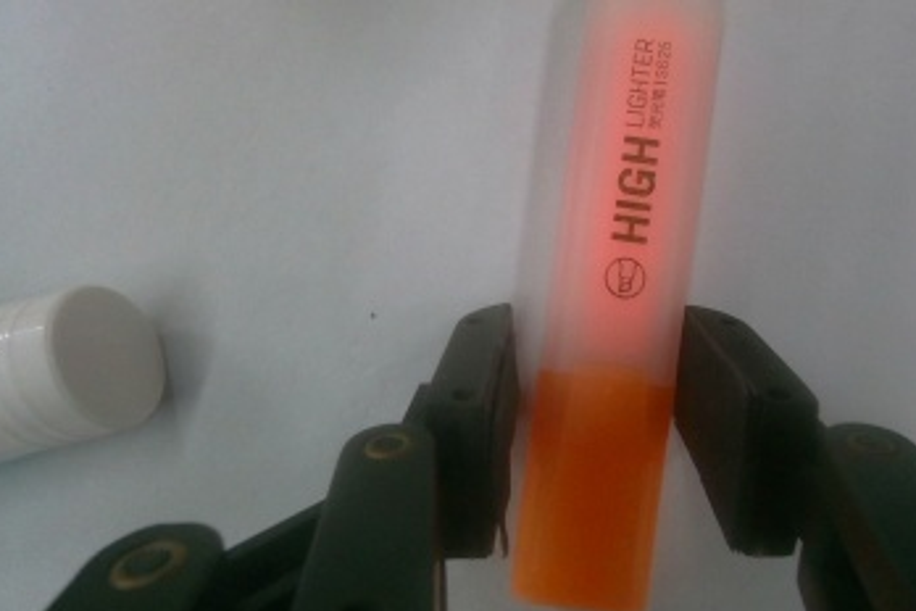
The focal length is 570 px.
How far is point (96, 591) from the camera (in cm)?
5.0
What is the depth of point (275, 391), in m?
0.108
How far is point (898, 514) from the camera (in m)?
0.056
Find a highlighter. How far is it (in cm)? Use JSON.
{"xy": [601, 406], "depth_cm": 8.3}
